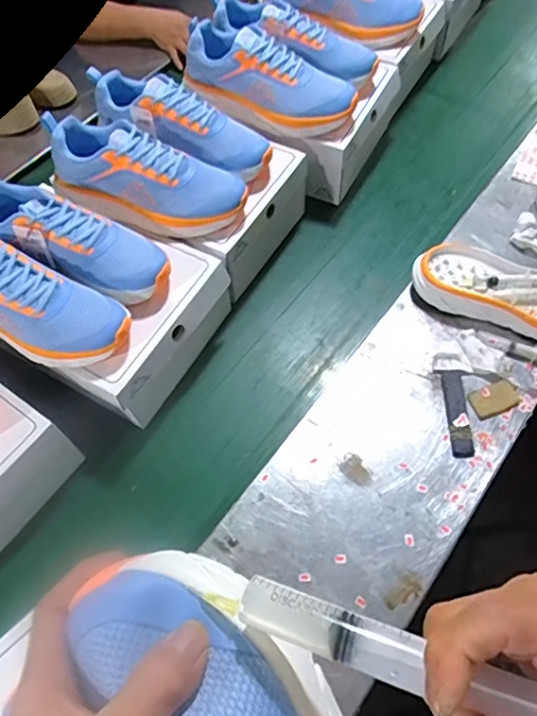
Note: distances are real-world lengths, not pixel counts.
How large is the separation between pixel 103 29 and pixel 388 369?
3.471 ft

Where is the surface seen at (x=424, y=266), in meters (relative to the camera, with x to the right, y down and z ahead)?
(0.231, -0.135, 0.783)

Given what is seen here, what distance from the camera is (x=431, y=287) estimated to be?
30.75 inches

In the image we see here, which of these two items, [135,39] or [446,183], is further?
[135,39]

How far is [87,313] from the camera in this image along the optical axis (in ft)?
2.062

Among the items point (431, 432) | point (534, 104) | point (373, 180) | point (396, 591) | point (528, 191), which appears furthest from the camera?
point (534, 104)

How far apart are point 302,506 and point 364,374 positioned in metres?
0.213

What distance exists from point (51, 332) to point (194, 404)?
22.3 centimetres

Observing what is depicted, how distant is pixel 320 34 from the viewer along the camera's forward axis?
885 mm

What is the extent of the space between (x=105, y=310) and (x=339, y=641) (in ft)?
1.651

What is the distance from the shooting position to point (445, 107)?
3.837ft

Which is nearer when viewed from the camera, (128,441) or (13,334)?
(13,334)

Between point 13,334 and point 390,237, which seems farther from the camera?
point 390,237

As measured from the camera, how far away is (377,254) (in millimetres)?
897

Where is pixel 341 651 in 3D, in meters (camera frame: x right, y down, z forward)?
(0.031, 0.122, 0.221)

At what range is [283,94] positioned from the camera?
2.733 feet

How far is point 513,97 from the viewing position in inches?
46.45

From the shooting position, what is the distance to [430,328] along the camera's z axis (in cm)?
78.5

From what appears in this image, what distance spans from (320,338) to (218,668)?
23.88 inches

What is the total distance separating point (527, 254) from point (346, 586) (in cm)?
59.1

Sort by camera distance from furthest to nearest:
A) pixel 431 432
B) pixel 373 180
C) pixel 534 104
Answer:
pixel 534 104, pixel 373 180, pixel 431 432

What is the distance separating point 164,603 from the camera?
0.810ft

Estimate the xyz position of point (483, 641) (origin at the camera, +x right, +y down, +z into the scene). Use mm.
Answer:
(79, 104, 195)
